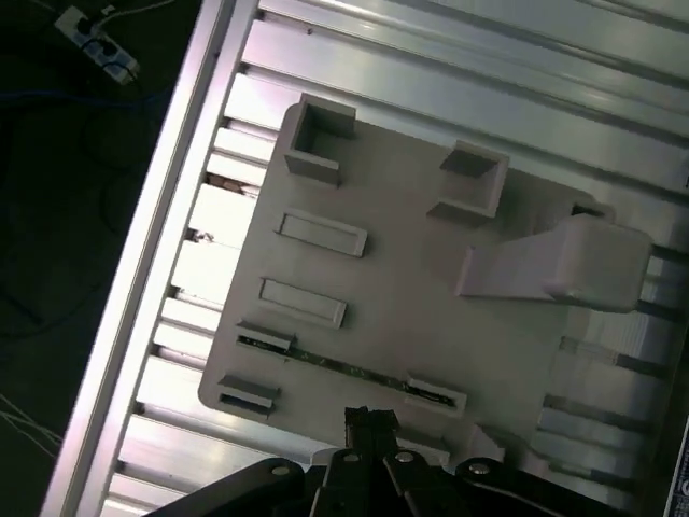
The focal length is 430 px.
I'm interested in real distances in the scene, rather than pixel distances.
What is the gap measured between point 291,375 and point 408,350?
77mm

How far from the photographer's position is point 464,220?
26.6 cm

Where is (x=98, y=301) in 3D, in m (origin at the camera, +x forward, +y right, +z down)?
(1.077, -0.621, 0.092)

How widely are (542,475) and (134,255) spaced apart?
284mm

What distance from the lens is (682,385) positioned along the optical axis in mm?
269

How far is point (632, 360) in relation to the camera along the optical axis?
286mm

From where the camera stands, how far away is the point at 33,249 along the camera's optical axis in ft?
3.56

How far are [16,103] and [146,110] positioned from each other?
1.122 ft

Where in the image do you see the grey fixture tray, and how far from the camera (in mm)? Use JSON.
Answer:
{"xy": [408, 280], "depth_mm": 278}

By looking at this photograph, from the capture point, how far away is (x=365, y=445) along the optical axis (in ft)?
0.42

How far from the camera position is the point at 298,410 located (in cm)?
27.4

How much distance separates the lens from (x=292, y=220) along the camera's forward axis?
269mm

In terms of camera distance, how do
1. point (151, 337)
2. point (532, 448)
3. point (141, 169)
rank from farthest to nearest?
point (141, 169)
point (151, 337)
point (532, 448)

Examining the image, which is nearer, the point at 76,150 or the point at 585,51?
the point at 585,51

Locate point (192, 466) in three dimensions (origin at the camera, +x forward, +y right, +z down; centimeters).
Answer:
(27.8, -9.9, 13.3)

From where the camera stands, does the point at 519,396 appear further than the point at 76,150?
No

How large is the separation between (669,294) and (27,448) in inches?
53.87

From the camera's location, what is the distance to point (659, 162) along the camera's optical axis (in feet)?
0.96
